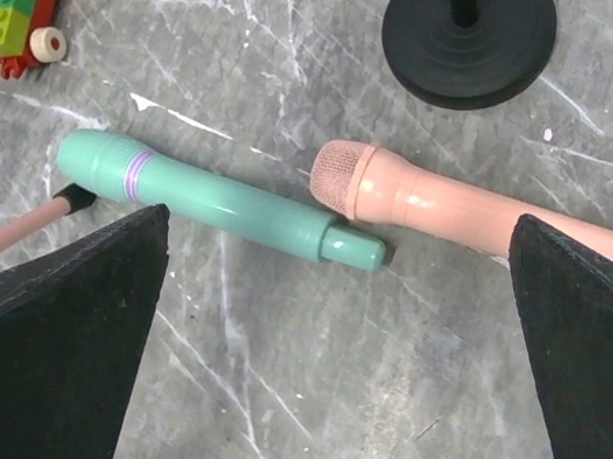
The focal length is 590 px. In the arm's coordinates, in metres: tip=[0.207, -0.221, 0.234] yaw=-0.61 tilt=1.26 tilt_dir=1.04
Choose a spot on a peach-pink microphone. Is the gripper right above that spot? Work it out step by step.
Peach-pink microphone: at (369, 183)
Spot straight below the gripper: (439, 312)
Offset right in the picture ≈ -0.033 m
Offset up in the picture ≈ 0.068 m
Picture right, in the arm's axes = (cos(yaw), sin(yaw)) = (cos(-0.61), sin(-0.61)) = (0.820, -0.573)
Picture up, in the arm's axes = (-sin(yaw), cos(yaw)) = (0.573, 0.820)
Move = offset right × picture right + offset up × picture up = -0.033 × (0.820, -0.573) + 0.068 × (0.573, 0.820) = (0.012, 0.075) m
Target = tip + move = (0.207, -0.221) + (0.012, 0.075) = (0.219, -0.146) m
Length of the move = √(0.012² + 0.075²) = 0.076 m
Lined up (within 0.02 m)? 0.076 ≥ 0.02, so no
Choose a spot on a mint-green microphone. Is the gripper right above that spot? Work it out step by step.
Mint-green microphone: at (108, 163)
Spot straight below the gripper: (439, 312)
Offset right in the picture ≈ -0.212 m
Offset up in the picture ≈ 0.094 m
Picture right, in the arm's axes = (cos(yaw), sin(yaw)) = (cos(-0.61), sin(-0.61)) = (0.820, -0.573)
Picture up, in the arm's axes = (-sin(yaw), cos(yaw)) = (0.573, 0.820)
Move = offset right × picture right + offset up × picture up = -0.212 × (0.820, -0.573) + 0.094 × (0.573, 0.820) = (-0.120, 0.199) m
Target = tip + move = (0.207, -0.221) + (-0.120, 0.199) = (0.087, -0.022) m
Length of the move = √((-0.120)² + 0.199²) = 0.232 m
Lined up (within 0.02 m)? 0.232 ≥ 0.02, so no
